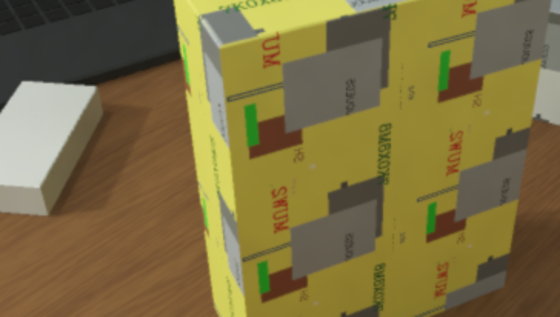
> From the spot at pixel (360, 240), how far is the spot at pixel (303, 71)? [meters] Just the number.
0.113
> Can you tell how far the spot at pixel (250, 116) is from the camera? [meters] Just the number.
0.368
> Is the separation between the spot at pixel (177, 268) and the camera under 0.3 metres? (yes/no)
No
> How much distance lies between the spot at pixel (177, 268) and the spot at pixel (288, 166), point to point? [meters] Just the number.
0.177
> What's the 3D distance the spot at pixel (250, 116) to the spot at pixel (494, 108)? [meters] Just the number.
0.128
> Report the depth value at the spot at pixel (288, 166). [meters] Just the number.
0.393
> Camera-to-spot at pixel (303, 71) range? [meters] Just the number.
0.364
